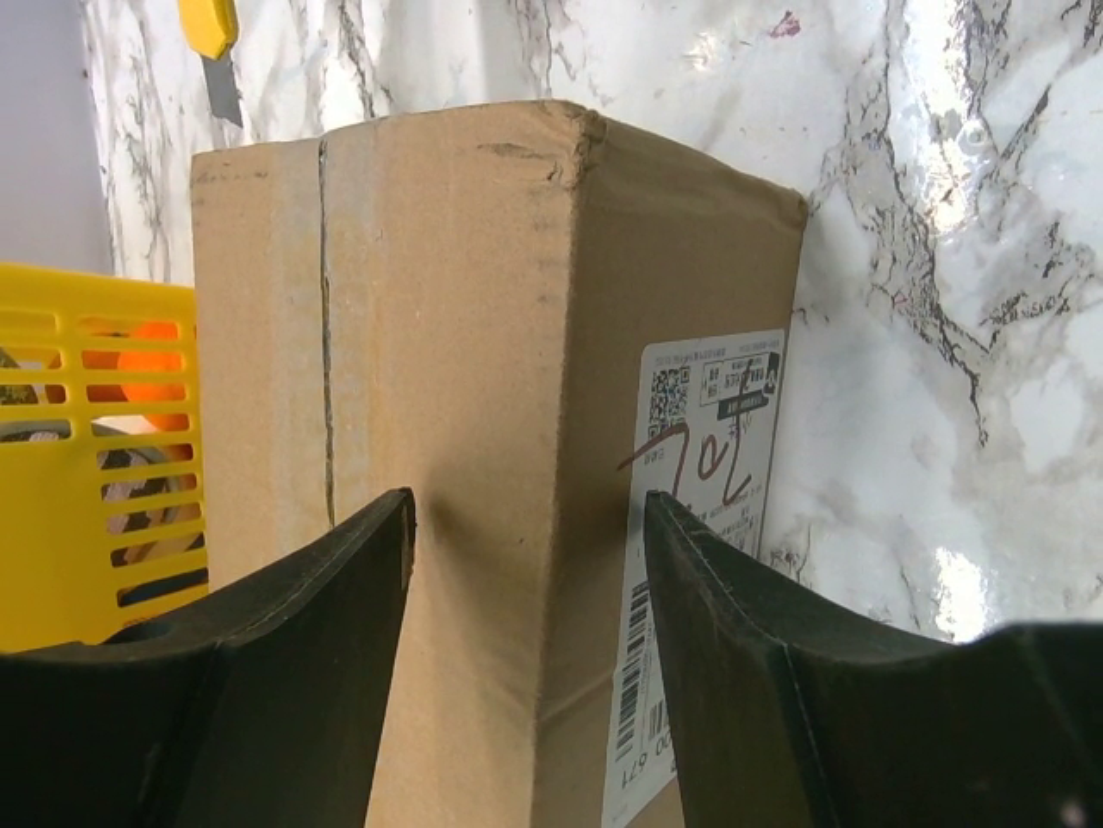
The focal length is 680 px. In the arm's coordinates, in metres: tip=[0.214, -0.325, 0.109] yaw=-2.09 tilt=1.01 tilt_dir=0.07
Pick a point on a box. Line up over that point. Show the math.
Box: pixel (514, 311)
Spot straight below the gripper: (527, 507)
Gap right in the image ~ 0.008 m
Gap up in the image ~ 0.042 m
Image right, in the arm's axes = (cos(yaw), sin(yaw)) = (cos(-2.09), sin(-2.09)) = (-0.496, -0.868)
Image up, in the arm's axes = (-sin(yaw), cos(yaw)) = (0.868, -0.496)
Move = gap right * image right + gap up * image up = 0.008 * (-0.496, -0.868) + 0.042 * (0.868, -0.496) = (0.032, -0.028) m
New position = tip + move = (0.214, -0.325) + (0.032, -0.028) = (0.246, -0.353) m
Distance to move = sqrt(0.032**2 + (-0.028)**2) = 0.043 m
Lined up before moving (within 0.02 m)? 0.043 >= 0.02, so no
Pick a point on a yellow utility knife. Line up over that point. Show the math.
Yellow utility knife: pixel (216, 42)
Spot straight below the gripper: (527, 507)
Gap right in the image ~ -0.099 m
Gap up in the image ~ 0.122 m
Image right, in the arm's axes = (cos(yaw), sin(yaw)) = (cos(-2.09), sin(-2.09)) = (-0.496, -0.868)
Image up, in the arm's axes = (-sin(yaw), cos(yaw)) = (0.868, -0.496)
Move = gap right * image right + gap up * image up = -0.099 * (-0.496, -0.868) + 0.122 * (0.868, -0.496) = (0.155, 0.025) m
New position = tip + move = (0.214, -0.325) + (0.155, 0.025) = (0.369, -0.300) m
Distance to move = sqrt(0.155**2 + 0.025**2) = 0.157 m
Lined up before moving (within 0.02 m)? 0.157 >= 0.02, so no
